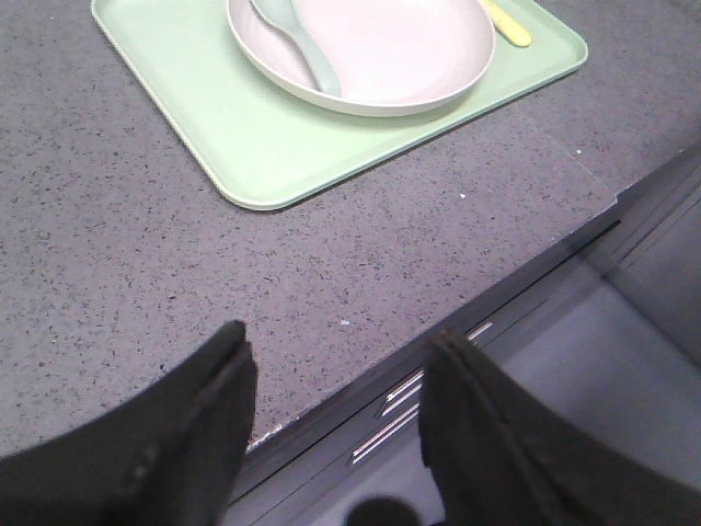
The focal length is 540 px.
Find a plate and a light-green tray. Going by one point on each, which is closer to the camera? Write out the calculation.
Plate: at (405, 57), depth: about 46.2 cm
Light-green tray: at (271, 148), depth: about 38.4 cm
Compare the depths: 38.4 < 46.2
Closer: light-green tray
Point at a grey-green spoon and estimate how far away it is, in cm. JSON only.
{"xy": [286, 19], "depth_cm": 44.8}
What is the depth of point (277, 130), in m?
0.394
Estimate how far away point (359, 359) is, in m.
0.308
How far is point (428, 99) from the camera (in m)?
0.435
